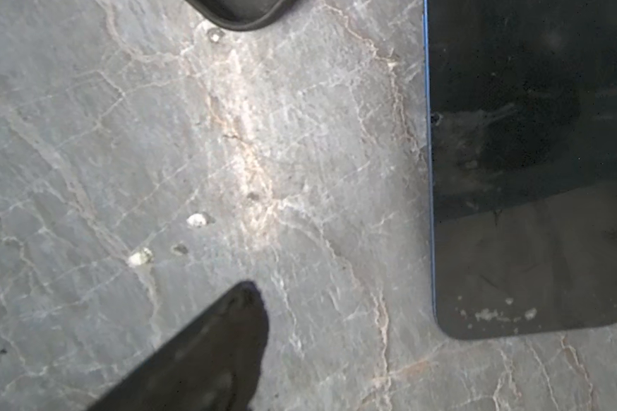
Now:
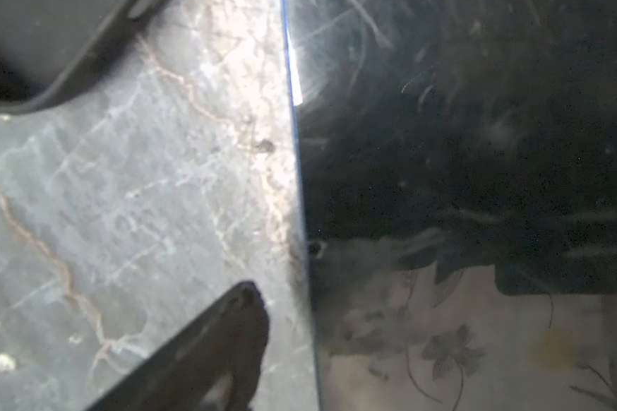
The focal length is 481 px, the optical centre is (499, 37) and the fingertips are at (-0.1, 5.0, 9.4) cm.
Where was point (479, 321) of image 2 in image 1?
[538, 167]
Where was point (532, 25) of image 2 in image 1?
out of view
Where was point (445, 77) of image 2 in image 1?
[522, 4]
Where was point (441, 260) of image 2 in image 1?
[515, 124]
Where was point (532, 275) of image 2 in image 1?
[573, 133]
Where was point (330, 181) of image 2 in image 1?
[447, 73]
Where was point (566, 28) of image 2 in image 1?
out of view
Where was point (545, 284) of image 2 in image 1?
[581, 139]
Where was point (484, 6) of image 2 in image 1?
out of view
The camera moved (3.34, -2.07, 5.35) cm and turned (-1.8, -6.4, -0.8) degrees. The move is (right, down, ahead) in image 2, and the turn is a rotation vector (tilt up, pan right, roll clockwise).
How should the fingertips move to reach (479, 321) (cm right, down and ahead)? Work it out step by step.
Same point in image 1: (538, 167)
Lens distortion: small
With the camera's turn undone = (538, 167) rotated by (1.8, 6.4, 0.8) degrees = (591, 154)
Disparity in y = 154 - 321 = -167 px
Pixels from centre = 154 - 37 = 117 px
Depth = (focal length * move down - pixels from centre * move ahead) / disparity = (481 * (-2.07) - 117 * 5.35) / (-167) = (-995.67 - 625.95) / (-167) = -1621.62 / (-167) = 9.7 cm
Right of the camera ≈ -0.4 cm
Down from the camera ≈ 5.4 cm
From the fingertips = (right, down, depth) - fingertips = (-0.4, 5.4, 9.7) - (-0.1, 5.0, 9.4) = (-0.3, 0.4, 0.3) cm
Between the fingers? yes
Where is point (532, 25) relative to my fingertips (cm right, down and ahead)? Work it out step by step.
Same point in image 1: out of view, so can't triangulate
Depth ≈ 9.0 cm
Right of the camera = (x - centre x) * depth / focal length = (532 - 499) * 9.0 / 481 = 0.6 cm
Down from the camera = (y - centre y) * depth / focal length = (25 - 37) * 9.0 / 481 = -0.2 cm
From the fingertips = (right, down, depth) - fingertips = (0.6, -0.2, 9.0) - (-0.1, 5.0, 9.4) = (0.7, -5.2, -0.4) cm
Between the fingers? no
